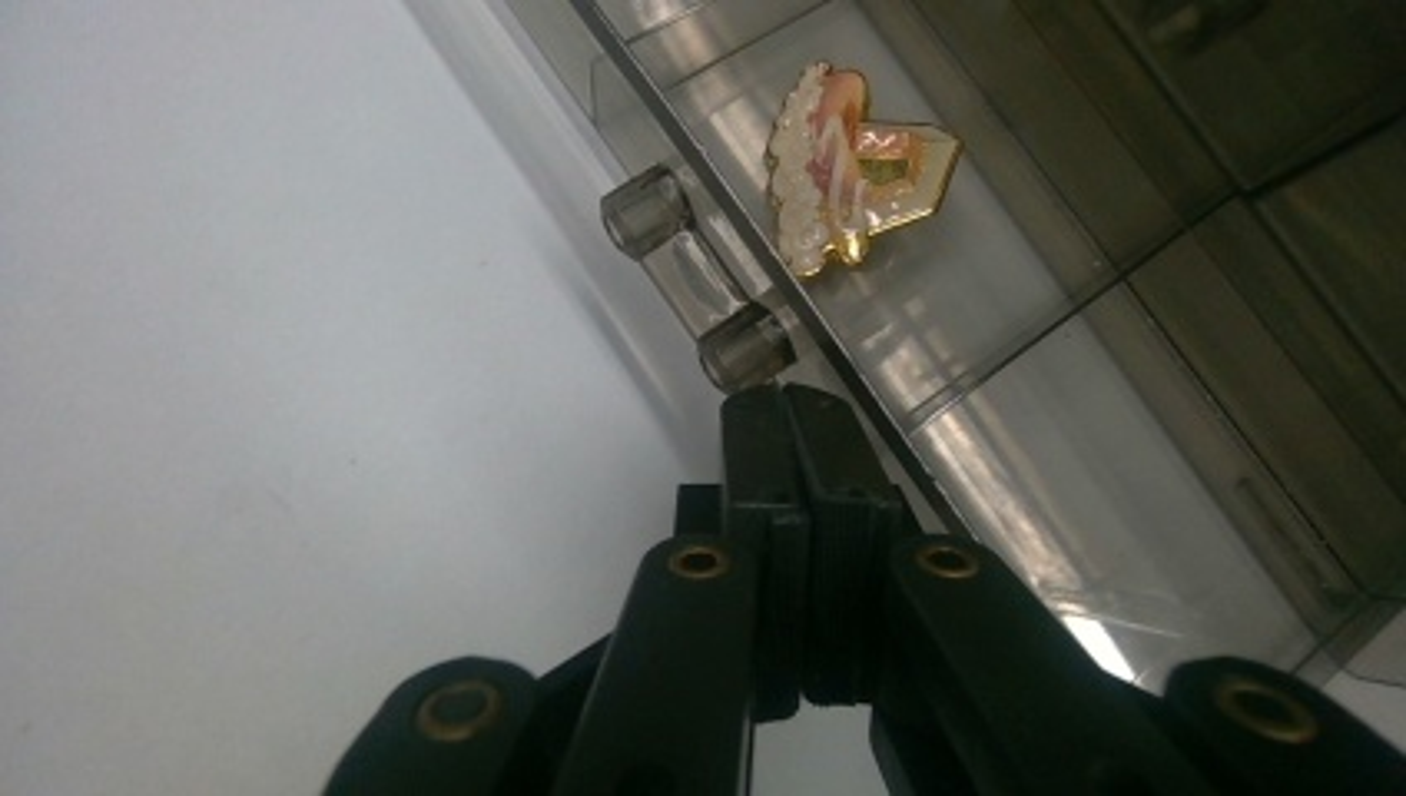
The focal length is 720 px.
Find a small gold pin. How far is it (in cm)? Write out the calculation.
Position in the image: (860, 174)
Opposite edges: (775, 137), (904, 225)
Size in pixels = √((904 − 775)² + (225 − 137)²) = 156 px
Physical size ≈ 2.5 cm
Distance from the camera = focal length × physical size ÷ size in pixels = 720 × 2.5 ÷ 156 = 11.5 cm
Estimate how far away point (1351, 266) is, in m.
0.090
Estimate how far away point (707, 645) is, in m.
0.057
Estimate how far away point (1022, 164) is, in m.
0.132
